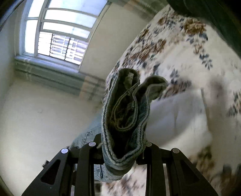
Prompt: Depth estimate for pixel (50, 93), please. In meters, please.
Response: 1.694 m

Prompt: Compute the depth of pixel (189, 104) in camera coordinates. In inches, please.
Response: 7.4 in

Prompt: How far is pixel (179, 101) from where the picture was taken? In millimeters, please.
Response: 220 mm

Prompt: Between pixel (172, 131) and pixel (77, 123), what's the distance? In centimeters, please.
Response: 188.3 cm

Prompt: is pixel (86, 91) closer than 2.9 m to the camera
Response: yep

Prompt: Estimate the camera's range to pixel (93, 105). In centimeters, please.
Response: 216.3 cm

